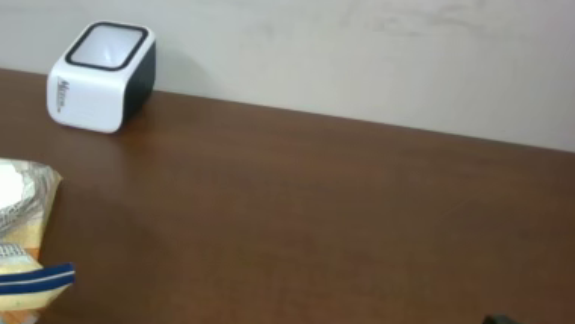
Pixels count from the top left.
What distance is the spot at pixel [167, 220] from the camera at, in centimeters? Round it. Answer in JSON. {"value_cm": 41}
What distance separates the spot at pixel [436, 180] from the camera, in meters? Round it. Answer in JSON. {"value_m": 0.53}
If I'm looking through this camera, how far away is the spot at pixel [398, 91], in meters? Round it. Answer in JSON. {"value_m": 0.62}
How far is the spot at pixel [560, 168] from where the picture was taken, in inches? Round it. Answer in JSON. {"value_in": 23}
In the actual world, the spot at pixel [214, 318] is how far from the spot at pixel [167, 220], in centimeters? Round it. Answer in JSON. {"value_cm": 11}
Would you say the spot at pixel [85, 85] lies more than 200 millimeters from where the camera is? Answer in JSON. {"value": true}
